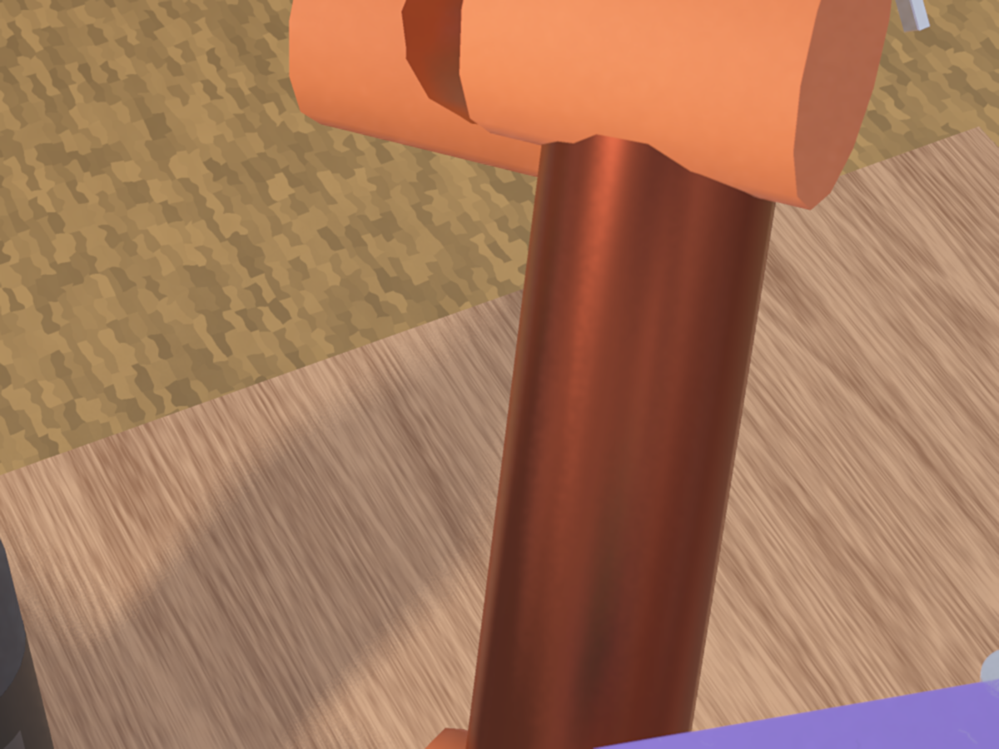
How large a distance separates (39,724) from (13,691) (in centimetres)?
3.3

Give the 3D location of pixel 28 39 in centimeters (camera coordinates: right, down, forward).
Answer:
(-47.3, -33.7, 299.1)

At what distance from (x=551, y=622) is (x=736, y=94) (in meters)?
0.17

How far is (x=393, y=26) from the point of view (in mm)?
919

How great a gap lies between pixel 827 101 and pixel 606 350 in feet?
0.29

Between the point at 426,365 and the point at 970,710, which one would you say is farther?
the point at 426,365

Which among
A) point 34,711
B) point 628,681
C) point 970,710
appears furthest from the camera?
point 34,711

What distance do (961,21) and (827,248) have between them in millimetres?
1668

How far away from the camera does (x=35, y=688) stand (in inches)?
39.54

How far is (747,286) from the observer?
31.29 inches

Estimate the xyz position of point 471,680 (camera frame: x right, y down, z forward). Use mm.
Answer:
(-11, 120, 1163)

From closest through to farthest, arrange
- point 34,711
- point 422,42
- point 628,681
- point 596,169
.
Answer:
point 596,169, point 628,681, point 422,42, point 34,711

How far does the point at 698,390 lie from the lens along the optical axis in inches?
31.37

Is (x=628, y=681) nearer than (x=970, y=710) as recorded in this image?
No

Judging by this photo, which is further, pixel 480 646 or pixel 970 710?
pixel 480 646

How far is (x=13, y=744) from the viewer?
99.2 cm

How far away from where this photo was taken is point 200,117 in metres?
2.89

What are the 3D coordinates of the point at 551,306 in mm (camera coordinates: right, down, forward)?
(14, -18, 796)

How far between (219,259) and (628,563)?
6.432 feet

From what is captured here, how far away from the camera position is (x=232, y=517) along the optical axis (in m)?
1.23

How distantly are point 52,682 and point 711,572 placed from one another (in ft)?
1.37

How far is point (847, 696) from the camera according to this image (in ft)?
3.77

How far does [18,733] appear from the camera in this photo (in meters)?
0.99
